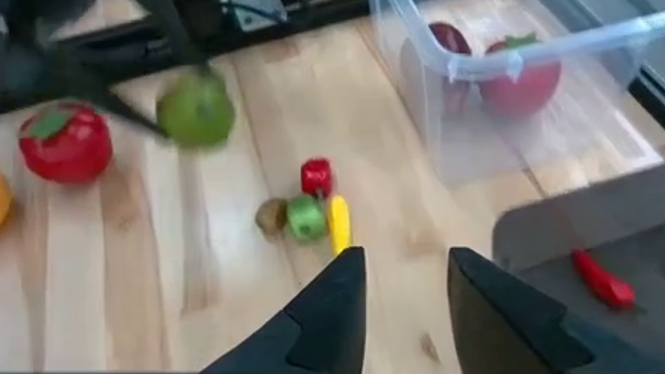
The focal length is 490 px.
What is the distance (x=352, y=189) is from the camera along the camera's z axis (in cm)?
42.2

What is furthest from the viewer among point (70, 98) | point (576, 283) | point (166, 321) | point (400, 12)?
point (166, 321)

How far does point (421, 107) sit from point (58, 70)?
0.26 metres

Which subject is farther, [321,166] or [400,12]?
[321,166]

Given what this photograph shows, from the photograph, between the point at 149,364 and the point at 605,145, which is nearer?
the point at 149,364

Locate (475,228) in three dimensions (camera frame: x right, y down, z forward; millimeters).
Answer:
(114, 33, 385)

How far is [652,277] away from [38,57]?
0.41 m

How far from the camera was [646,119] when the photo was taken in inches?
16.84

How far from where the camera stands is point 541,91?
330 millimetres

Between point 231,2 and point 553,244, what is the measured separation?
0.40 meters

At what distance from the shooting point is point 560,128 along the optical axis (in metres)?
0.38

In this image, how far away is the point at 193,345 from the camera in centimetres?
35.8

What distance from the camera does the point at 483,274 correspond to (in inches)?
3.46

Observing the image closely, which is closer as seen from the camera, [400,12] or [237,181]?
[400,12]

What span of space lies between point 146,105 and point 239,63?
0.337 ft

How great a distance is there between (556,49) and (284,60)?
1.021 ft

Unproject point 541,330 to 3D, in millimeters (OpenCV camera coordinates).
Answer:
(29, 20, 67)

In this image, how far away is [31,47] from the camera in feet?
0.86

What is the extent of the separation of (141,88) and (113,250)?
18.9cm

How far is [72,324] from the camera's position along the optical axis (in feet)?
1.24

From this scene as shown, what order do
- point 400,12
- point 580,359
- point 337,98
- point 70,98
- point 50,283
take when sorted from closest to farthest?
point 580,359 → point 70,98 → point 400,12 → point 50,283 → point 337,98

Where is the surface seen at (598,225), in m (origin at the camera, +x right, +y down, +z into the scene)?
(0.190, 0.028, 0.338)

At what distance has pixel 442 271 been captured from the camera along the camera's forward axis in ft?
1.21
